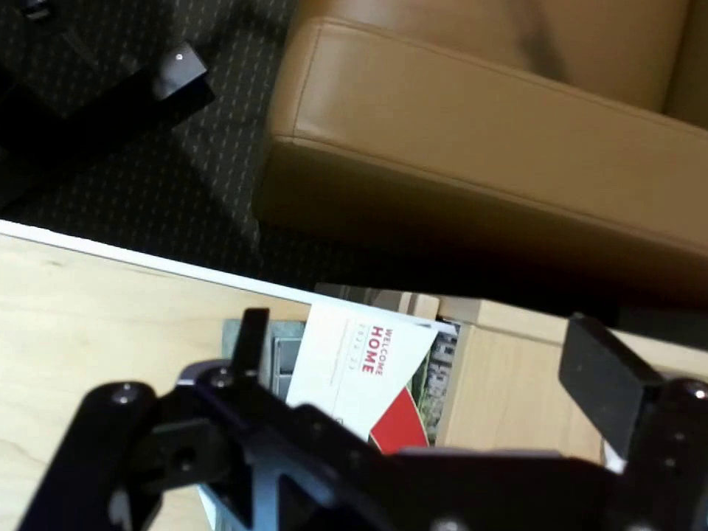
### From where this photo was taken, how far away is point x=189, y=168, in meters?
1.02

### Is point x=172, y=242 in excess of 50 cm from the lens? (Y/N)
Y

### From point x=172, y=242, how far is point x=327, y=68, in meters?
0.71

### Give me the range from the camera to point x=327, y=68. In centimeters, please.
40

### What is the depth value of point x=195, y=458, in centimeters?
11

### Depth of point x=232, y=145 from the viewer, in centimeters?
104

